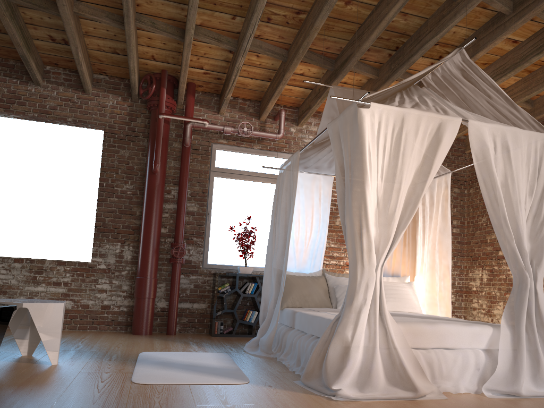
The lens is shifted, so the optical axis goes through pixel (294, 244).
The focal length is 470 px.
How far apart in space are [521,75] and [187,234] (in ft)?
15.6

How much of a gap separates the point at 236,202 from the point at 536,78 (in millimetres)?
4154

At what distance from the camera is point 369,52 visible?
5.44 m

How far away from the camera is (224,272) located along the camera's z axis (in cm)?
625

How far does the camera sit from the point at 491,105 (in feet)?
13.2

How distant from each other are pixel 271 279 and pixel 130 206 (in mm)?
2313

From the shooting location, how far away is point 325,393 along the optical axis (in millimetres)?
3164

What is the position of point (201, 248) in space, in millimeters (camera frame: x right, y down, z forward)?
(-1302, 53, 6472)

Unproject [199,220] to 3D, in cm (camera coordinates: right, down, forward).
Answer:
(-133, -34, 649)

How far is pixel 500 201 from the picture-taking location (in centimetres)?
367

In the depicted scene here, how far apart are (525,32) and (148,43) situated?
4.15m

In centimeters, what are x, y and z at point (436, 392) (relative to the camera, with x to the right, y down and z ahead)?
(102, 106, 336)

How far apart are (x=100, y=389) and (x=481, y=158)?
3.22m

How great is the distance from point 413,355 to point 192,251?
3.87m

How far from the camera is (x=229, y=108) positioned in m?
6.72

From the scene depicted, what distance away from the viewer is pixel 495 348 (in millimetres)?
3758

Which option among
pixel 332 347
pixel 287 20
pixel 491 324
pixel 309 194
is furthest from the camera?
pixel 309 194

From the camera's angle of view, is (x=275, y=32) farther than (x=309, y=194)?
No

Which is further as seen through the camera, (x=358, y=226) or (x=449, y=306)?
(x=449, y=306)

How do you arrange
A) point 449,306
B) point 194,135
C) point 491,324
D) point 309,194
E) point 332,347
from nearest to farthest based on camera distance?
point 332,347 → point 491,324 → point 449,306 → point 309,194 → point 194,135

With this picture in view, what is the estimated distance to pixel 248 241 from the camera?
6506mm

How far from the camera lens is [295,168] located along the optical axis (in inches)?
190

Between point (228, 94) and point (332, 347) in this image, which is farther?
point (228, 94)
